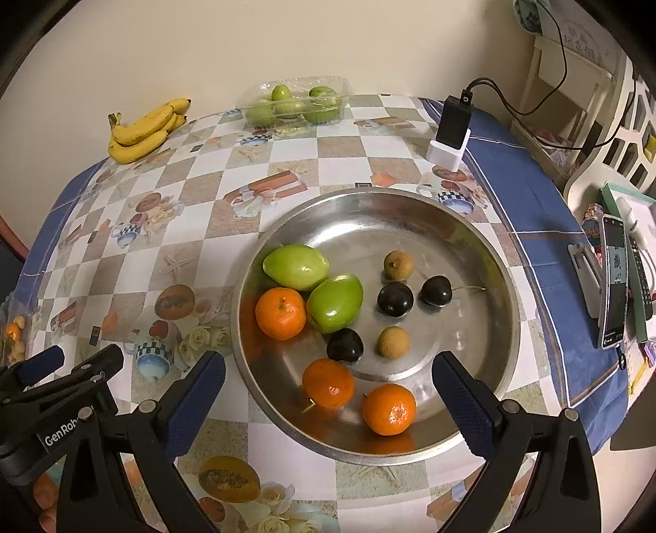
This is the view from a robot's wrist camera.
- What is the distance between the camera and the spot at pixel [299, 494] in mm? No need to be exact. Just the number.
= 133
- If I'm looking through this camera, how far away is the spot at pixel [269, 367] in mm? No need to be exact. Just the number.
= 179
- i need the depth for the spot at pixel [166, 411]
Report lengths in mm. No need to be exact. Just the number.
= 60
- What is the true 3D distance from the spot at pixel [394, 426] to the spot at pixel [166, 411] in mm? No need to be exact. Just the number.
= 138
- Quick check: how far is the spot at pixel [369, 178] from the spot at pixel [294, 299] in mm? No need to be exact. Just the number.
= 188
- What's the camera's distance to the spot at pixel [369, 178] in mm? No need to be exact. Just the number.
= 286
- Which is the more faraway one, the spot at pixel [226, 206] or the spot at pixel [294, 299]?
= spot at pixel [226, 206]
